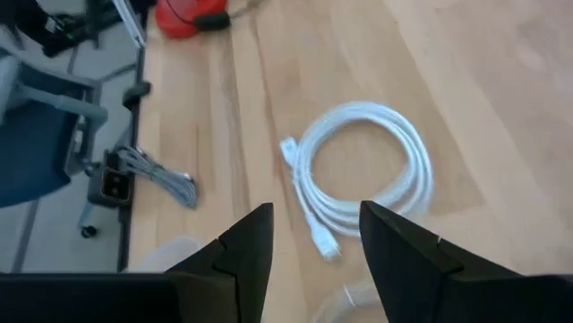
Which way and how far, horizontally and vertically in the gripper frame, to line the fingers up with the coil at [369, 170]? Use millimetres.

right: 78 mm and down: 63 mm

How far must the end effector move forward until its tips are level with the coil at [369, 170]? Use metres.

about 0.198 m

